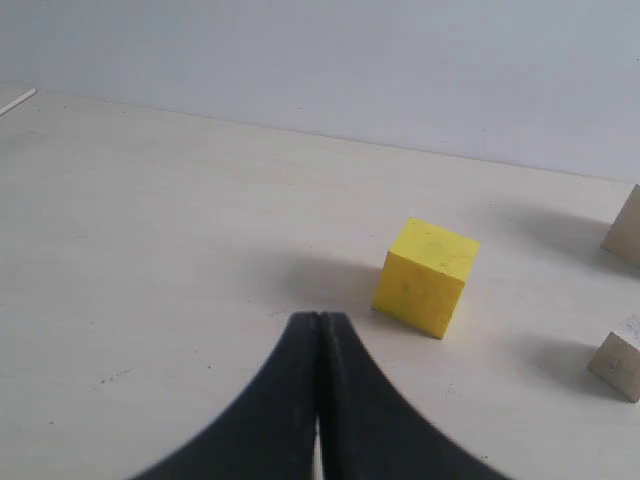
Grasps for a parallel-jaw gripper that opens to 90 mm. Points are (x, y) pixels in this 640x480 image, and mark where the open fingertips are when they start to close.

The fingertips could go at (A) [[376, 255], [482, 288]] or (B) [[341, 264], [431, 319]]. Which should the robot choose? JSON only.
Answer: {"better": "A", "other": "slips"}

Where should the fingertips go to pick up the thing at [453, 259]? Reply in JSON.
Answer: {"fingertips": [[379, 257], [475, 296]]}

